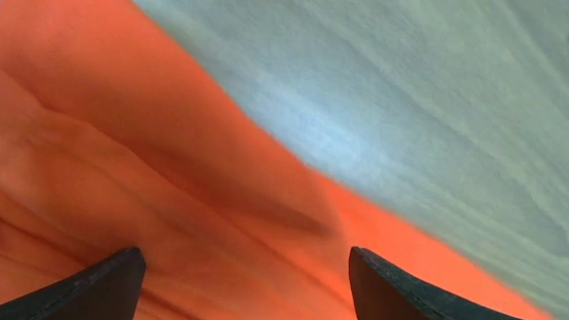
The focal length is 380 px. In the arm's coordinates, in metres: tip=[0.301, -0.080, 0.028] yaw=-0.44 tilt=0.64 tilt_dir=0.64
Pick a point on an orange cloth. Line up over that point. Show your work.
Orange cloth: pixel (94, 142)
Going straight down, the gripper lands at: (229, 235)
Error right in the picture: about -0.050 m
Error up in the picture: about 0.044 m
Picture right, in the arm's axes = (cos(yaw), sin(yaw)) = (cos(-0.44), sin(-0.44)) = (0.905, -0.426)
Picture up, in the arm's axes = (-sin(yaw), cos(yaw)) = (0.426, 0.905)
Move = error right * picture right + error up * picture up = -0.050 * (0.905, -0.426) + 0.044 * (0.426, 0.905) = (-0.027, 0.061) m
New position = tip + move = (0.301, -0.080) + (-0.027, 0.061) = (0.274, -0.019) m
Length of the move = sqrt((-0.027)^2 + 0.061^2) = 0.067 m
Lined up before moving (within 0.02 m)? 0.067 >= 0.02, so no
